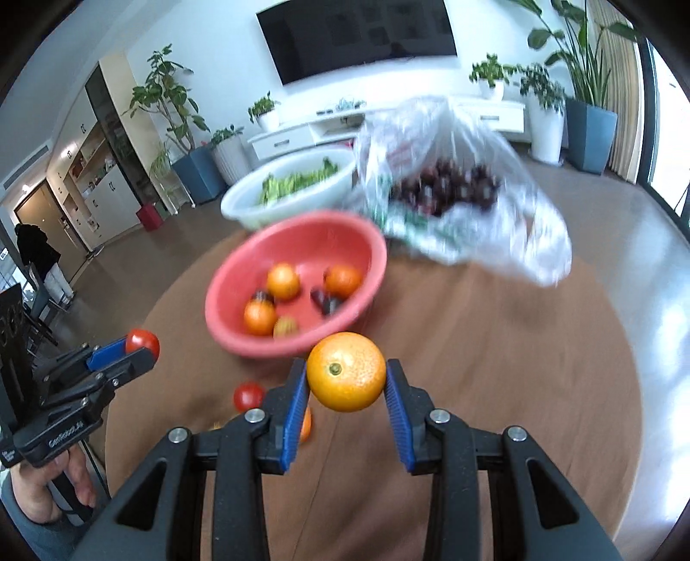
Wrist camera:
Between the tomato at 137,338 and the red bowl at 312,242, the one more in the foreground is the tomato.
The breadth of the small orange at 346,367 is about 34 millimeters.
The small orange at 346,367 lies at roughly 103 millimeters from the camera.
